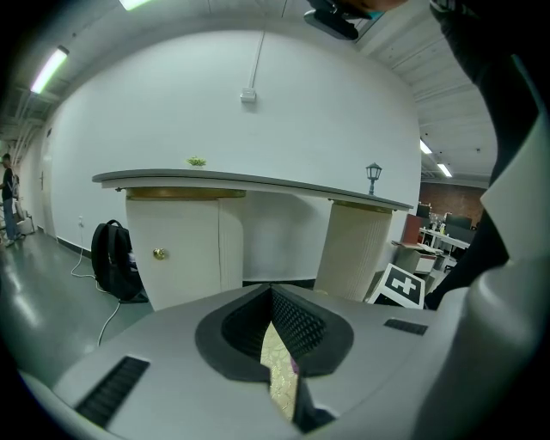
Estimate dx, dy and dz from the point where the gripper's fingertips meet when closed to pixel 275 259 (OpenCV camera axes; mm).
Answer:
(13, 222, 782)

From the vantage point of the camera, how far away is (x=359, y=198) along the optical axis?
315mm

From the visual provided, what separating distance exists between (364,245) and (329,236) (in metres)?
0.170

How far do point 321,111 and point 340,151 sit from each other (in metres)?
0.316

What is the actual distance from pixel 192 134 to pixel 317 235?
3.507ft

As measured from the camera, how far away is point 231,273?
1.255ft

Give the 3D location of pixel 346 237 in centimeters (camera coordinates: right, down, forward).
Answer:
(30.3, 7.2, 48.5)

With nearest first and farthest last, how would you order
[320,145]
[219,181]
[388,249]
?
[219,181] < [320,145] < [388,249]

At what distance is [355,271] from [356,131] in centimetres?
99.0

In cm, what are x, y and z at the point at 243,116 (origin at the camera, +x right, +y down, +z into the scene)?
(-17.4, -63.0, 65.4)

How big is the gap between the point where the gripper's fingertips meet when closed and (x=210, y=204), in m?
0.236

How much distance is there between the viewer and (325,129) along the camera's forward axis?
743 mm

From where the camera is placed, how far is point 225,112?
628mm

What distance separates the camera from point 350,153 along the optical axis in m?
0.809

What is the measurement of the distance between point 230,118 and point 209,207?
0.705 meters

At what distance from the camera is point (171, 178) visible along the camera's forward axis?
0.167 m

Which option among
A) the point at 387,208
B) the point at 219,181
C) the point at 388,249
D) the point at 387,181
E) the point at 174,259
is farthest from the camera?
the point at 388,249

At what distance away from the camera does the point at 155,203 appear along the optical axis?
0.209m

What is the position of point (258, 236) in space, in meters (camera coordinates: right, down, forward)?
(-0.092, 0.109, 0.834)

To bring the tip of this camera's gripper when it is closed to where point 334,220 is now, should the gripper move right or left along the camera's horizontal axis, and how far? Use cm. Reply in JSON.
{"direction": "right", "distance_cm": 27.2}

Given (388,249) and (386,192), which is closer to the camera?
(386,192)

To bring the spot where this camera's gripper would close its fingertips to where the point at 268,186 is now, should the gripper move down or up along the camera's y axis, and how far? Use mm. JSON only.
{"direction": "up", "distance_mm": 118}

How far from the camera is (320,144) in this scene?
0.765 meters

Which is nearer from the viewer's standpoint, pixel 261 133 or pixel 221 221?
pixel 221 221

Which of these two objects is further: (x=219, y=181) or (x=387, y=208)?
(x=387, y=208)

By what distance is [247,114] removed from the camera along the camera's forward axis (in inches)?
25.73

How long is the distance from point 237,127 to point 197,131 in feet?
0.820
